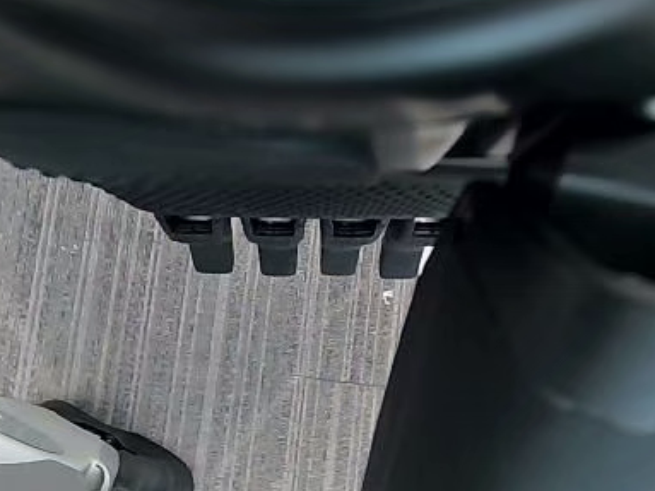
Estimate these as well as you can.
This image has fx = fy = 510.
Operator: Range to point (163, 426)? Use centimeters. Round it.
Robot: about 57 cm
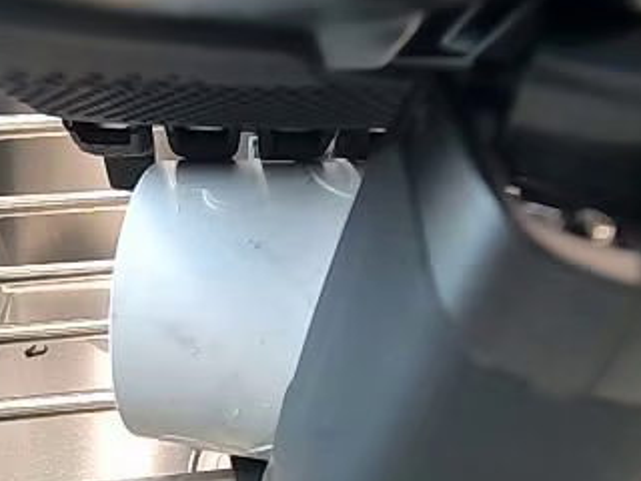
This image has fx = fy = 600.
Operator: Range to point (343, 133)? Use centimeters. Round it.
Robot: about 10 cm
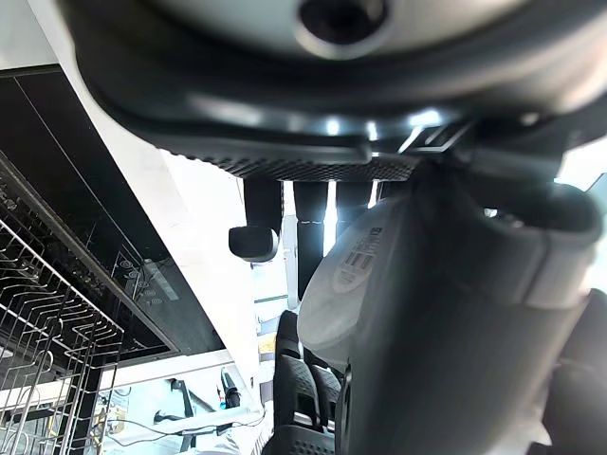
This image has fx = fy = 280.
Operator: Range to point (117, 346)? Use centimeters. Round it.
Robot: about 59 cm
